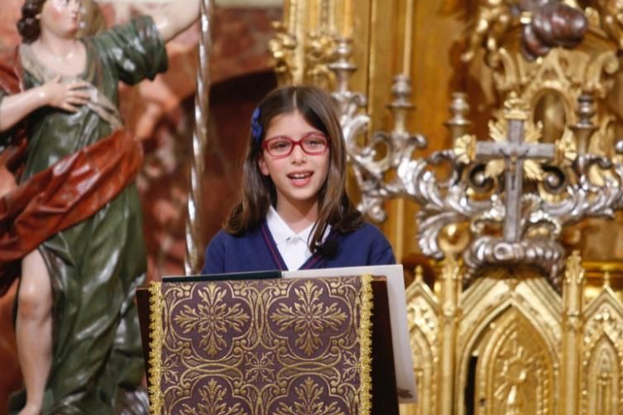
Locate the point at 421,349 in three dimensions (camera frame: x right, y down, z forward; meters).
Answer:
(0.33, 0.43, 9.20)

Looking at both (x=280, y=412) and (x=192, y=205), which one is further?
(x=192, y=205)

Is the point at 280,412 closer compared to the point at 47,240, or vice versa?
the point at 280,412

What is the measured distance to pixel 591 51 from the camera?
10.0m

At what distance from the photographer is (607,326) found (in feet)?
29.7

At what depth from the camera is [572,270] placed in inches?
355

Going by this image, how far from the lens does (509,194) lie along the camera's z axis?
30.4 feet

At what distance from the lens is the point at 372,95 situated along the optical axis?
10.2m

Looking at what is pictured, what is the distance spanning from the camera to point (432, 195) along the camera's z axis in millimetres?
9421

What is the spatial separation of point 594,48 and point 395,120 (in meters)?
0.79

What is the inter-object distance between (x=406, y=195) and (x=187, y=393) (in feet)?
14.2

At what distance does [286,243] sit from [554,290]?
3635 mm

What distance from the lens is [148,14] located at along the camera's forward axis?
10321mm

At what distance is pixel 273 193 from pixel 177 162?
595cm

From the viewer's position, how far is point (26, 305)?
31.0 feet

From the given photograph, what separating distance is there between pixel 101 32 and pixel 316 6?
0.84 m

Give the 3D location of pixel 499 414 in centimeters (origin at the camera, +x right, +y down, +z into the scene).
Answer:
(57, 62, 919)

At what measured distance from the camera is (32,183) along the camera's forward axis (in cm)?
951

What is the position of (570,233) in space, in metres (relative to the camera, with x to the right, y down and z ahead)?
(0.86, 0.09, 10.18)

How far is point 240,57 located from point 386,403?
660cm
